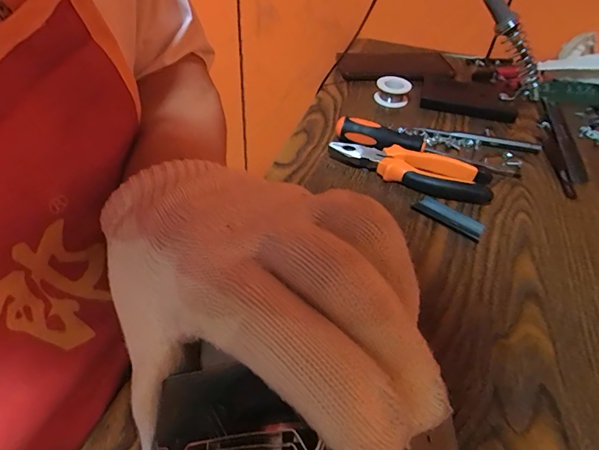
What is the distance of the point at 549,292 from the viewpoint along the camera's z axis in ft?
0.934

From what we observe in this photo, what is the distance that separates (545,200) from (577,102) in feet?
0.630

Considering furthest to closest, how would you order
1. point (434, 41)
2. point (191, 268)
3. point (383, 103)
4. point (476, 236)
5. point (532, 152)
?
point (434, 41) → point (383, 103) → point (532, 152) → point (476, 236) → point (191, 268)

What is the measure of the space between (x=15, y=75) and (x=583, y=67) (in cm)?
55.3

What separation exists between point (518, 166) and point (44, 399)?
416 mm

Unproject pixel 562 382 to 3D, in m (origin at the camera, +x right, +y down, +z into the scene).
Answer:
(0.163, 0.097, 0.239)

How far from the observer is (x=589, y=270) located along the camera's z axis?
11.71 inches

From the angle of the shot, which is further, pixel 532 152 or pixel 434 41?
pixel 434 41

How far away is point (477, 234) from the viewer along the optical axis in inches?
12.42

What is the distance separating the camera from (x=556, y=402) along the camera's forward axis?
0.757ft

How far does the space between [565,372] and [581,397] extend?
0.051 ft

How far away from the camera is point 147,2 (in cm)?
26.0

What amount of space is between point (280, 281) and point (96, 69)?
0.504 feet

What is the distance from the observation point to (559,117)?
448 mm

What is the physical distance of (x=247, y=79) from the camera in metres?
0.764

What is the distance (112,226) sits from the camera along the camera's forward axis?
0.181m

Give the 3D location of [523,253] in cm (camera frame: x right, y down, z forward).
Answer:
(17.8, 2.3, 30.8)

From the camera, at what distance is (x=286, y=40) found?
69.8cm

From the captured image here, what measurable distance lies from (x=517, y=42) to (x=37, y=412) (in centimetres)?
50.4

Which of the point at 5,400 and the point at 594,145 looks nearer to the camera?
the point at 5,400

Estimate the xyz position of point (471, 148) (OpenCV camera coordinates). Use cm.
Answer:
(18.4, -8.2, 41.2)

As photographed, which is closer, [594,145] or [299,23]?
[594,145]

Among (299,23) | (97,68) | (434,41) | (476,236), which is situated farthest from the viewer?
(299,23)
